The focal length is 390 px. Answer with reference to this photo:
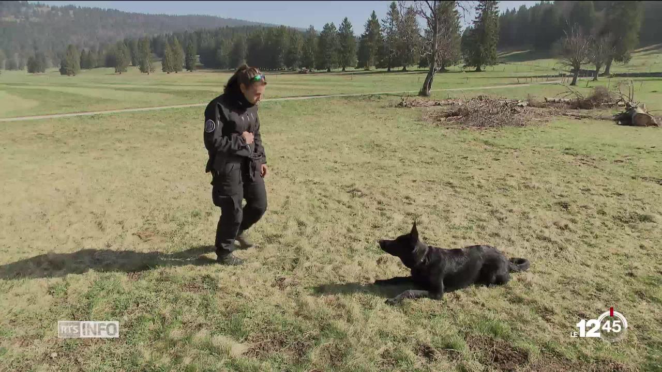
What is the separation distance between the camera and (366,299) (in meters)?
3.79

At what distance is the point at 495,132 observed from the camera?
13.4 m

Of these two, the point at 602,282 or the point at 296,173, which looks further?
the point at 296,173

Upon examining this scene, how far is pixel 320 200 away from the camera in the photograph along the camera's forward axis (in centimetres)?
696

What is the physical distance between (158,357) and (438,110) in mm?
17511

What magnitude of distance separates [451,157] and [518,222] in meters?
4.39

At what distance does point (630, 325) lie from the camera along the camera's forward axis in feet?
11.2

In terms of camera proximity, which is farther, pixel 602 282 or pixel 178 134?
pixel 178 134

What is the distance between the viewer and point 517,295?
3.85 m

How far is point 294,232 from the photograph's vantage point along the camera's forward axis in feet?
18.3

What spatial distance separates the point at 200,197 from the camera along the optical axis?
7.14m

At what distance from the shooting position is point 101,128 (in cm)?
1495

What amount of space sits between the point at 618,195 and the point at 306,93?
2404 centimetres

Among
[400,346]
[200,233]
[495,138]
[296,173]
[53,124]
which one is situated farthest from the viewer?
[53,124]

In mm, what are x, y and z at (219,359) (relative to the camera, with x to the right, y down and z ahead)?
(-851, 1318, 2959)

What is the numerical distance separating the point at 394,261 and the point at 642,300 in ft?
7.99

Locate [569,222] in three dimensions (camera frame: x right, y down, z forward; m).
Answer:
(3.53, 0.55, 5.77)

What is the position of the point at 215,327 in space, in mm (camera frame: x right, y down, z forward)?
(-994, 1222, 3365)

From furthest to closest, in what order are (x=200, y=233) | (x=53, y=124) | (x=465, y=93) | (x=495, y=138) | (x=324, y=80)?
(x=324, y=80) → (x=465, y=93) → (x=53, y=124) → (x=495, y=138) → (x=200, y=233)

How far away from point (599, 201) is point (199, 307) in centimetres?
656

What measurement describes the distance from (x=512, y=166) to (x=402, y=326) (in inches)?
273

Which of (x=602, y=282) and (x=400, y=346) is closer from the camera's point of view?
(x=400, y=346)

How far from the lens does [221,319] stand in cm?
347
